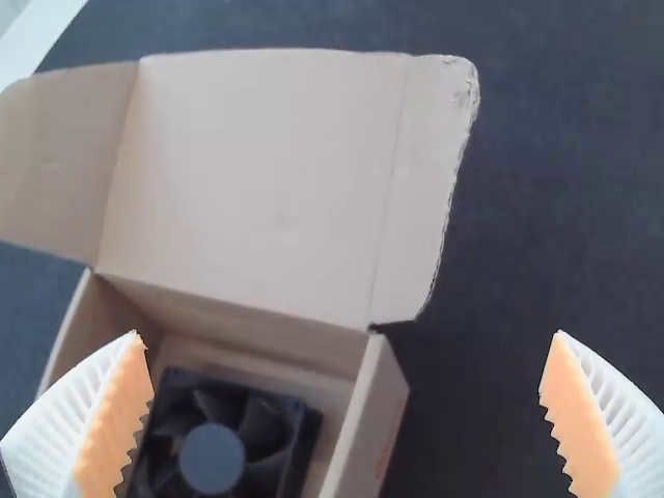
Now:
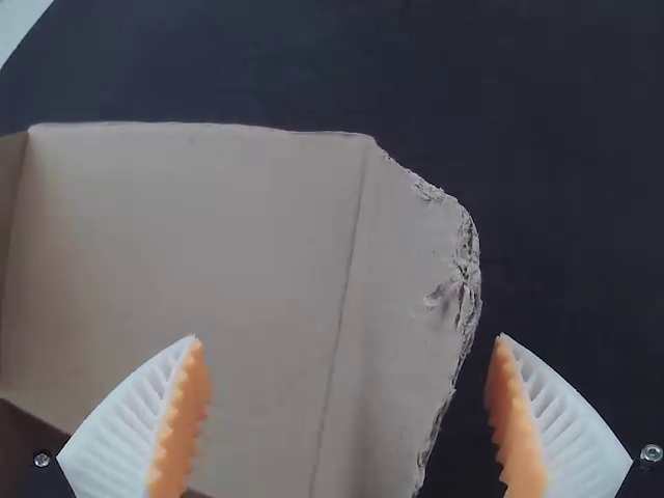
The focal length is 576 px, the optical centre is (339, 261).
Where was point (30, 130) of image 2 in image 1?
[142, 60]
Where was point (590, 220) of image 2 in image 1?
[579, 147]
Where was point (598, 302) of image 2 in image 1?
[586, 207]
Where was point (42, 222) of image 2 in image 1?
[152, 126]
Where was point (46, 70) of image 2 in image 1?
[105, 40]
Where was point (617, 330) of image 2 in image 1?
[603, 228]
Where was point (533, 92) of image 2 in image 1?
[533, 53]
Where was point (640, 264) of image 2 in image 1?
[621, 180]
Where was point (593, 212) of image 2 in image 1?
[581, 141]
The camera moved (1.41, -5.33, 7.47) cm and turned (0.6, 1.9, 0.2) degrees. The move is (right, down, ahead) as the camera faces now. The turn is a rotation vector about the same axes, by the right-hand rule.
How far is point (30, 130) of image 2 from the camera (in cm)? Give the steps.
In image 1: (142, 60)
Lens distortion: too large to triangulate
Depth by eye ~ 21.6 cm
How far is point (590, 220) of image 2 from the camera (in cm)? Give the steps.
In image 1: (579, 147)
Lens distortion: too large to triangulate
Depth by eye ~ 29.3 cm
